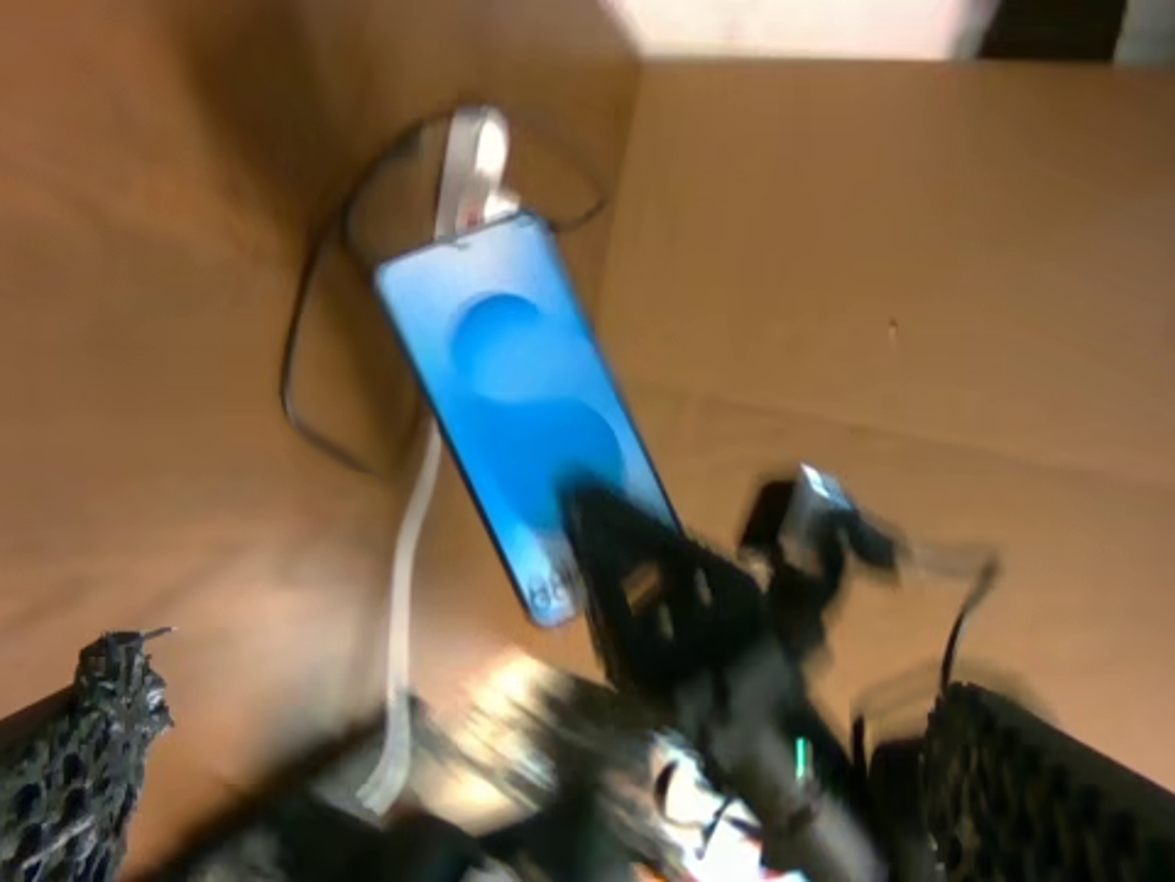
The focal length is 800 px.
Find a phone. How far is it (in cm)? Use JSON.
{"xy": [478, 295], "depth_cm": 29.6}
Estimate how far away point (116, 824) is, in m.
0.09
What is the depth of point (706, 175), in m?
0.95
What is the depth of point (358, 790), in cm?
71.4
